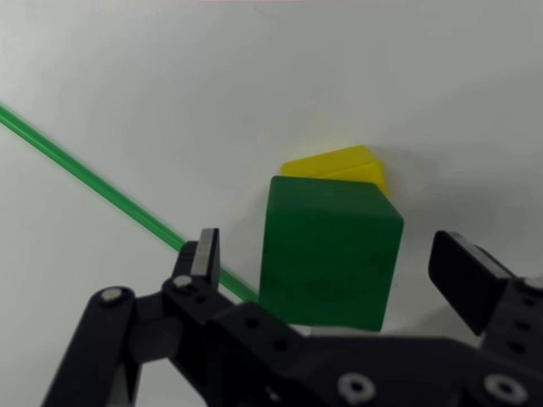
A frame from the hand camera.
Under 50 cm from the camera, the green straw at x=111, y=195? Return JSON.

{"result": true}

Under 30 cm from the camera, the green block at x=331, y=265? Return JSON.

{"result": true}

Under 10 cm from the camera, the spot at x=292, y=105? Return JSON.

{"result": false}

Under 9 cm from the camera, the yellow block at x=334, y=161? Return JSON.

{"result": false}

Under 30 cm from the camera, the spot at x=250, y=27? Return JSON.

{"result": true}

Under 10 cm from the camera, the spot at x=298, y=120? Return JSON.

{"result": false}

